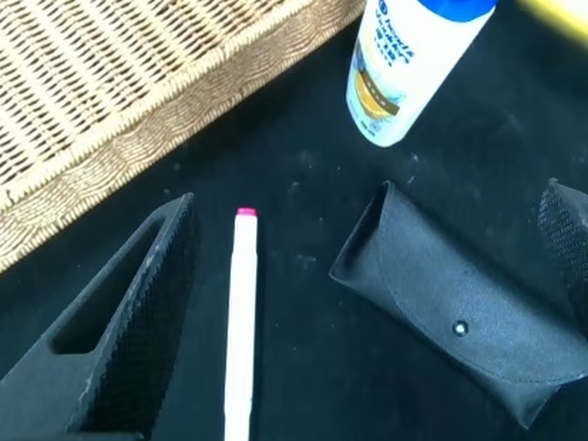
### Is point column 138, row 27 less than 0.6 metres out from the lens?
Yes.

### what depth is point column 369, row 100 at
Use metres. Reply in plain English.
Along the camera's viewing axis, point column 369, row 100 is 0.273 metres out.

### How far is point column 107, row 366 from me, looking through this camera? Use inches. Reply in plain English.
From the viewpoint of this photo, point column 107, row 366 is 3.0 inches away.

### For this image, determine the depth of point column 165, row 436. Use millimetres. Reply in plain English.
From where the picture was taken, point column 165, row 436 is about 281 millimetres away.

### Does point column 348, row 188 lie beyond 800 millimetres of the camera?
No.

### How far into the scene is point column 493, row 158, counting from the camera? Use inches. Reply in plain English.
The camera is separated from point column 493, row 158 by 12.6 inches.

